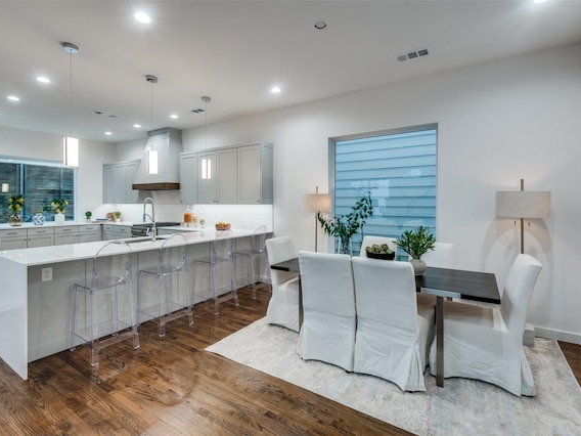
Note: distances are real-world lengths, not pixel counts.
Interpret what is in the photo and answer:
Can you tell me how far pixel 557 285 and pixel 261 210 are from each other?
13.4 ft

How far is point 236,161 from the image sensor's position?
5357 millimetres

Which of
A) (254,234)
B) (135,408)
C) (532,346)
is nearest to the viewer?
(135,408)

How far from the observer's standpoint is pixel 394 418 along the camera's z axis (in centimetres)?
203

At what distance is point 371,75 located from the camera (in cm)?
386

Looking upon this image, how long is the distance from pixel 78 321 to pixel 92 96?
3.28 metres

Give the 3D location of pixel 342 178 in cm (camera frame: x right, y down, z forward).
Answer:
(80, -61, 484)

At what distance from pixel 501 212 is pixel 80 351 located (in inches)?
169

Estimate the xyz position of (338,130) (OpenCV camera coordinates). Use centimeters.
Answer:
(71, -130, 463)

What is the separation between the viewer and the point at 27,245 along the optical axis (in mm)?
5708

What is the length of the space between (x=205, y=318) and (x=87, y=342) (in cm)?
121

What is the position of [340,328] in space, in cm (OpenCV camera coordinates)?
(42, 93, 263)

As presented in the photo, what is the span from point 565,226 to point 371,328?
2.39 m

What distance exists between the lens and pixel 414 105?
4.00m

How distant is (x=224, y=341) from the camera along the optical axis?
3173 mm

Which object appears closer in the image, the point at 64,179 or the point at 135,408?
the point at 135,408

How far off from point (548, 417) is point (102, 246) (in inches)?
160

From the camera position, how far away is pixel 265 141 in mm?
5309

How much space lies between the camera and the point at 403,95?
13.4 ft

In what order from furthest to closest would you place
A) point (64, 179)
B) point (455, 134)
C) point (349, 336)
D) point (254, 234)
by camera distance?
point (64, 179) > point (254, 234) > point (455, 134) > point (349, 336)

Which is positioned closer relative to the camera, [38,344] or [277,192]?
[38,344]

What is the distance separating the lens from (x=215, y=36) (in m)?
2.93

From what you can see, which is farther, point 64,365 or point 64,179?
point 64,179
